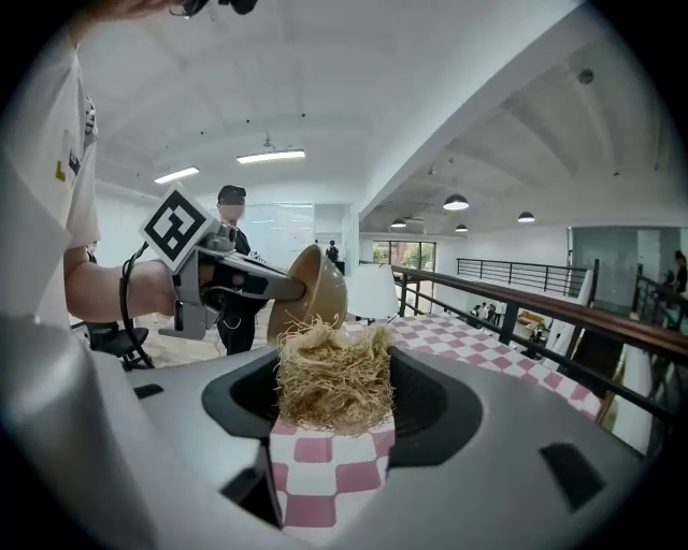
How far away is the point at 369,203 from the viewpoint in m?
3.001

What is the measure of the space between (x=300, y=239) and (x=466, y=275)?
6911 millimetres

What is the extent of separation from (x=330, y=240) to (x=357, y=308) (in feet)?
12.678

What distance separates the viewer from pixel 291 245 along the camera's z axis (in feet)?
12.394

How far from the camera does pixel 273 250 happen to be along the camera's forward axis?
3.733 metres

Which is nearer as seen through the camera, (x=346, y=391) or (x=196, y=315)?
(x=346, y=391)

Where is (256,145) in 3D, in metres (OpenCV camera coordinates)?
(-1.768, -2.611, 2.700)

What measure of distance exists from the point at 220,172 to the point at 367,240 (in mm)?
4907

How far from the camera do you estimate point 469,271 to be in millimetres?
5900

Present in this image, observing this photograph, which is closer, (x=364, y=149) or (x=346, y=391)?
(x=346, y=391)

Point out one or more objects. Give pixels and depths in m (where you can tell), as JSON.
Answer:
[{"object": "bowl", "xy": [313, 289]}, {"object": "scrubber", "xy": [331, 377], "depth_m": 0.069}]

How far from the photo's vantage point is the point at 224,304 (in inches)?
6.70

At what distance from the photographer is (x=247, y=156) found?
2.229 m

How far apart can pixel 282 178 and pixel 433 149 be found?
3.252 metres

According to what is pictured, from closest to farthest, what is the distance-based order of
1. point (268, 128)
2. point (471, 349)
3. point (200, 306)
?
1. point (200, 306)
2. point (471, 349)
3. point (268, 128)

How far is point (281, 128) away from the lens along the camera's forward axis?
2422 millimetres

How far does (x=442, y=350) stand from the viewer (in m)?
0.595

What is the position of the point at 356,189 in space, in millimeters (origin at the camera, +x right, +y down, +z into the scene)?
(366, -1842, 3513)
